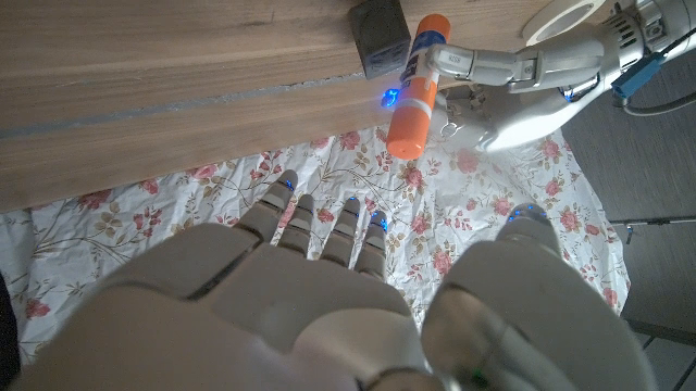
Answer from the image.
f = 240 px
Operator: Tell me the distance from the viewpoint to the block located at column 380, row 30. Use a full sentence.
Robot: The camera sees the block located at column 380, row 30 at a depth of 26.6 centimetres.
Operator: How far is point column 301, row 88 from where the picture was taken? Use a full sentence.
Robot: Along the camera's viewing axis, point column 301, row 88 is 38.6 centimetres out.
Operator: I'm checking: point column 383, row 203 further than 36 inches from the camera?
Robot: no
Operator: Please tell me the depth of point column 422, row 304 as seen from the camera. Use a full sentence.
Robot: The camera is separated from point column 422, row 304 by 66.2 centimetres.
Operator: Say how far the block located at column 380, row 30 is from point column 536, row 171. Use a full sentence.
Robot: As the crow flies, the block located at column 380, row 30 to point column 536, row 171 is 85.0 centimetres.
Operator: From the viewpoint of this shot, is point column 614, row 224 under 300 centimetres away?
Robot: yes
